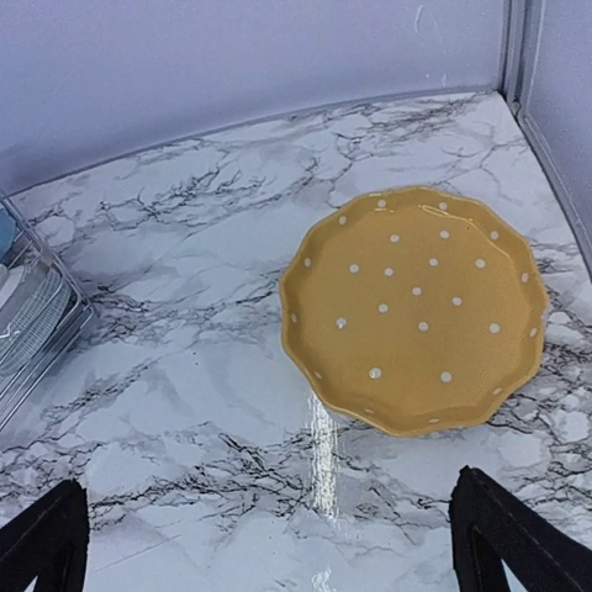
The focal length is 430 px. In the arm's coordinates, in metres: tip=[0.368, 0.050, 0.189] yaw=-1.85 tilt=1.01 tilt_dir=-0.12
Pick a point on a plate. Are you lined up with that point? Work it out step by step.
Plate: pixel (413, 295)
Spot straight below the gripper: (337, 513)
Gap right in the image ≈ 0.069 m
Gap up in the image ≈ 0.145 m
Image right, in the arm's axes = (cos(yaw), sin(yaw)) = (cos(-1.85), sin(-1.85)) = (-0.276, -0.961)
Image up, in the arm's axes = (-sin(yaw), cos(yaw)) = (0.961, -0.276)
Move = gap right × image right + gap up × image up = 0.069 × (-0.276, -0.961) + 0.145 × (0.961, -0.276) = (0.120, -0.106) m
Goal = tip + move = (0.368, 0.050) + (0.120, -0.106) = (0.488, -0.056) m
Distance to move = √(0.120² + (-0.106)²) = 0.160 m
Lined up (within 0.02 m)? 0.160 ≥ 0.02, so no
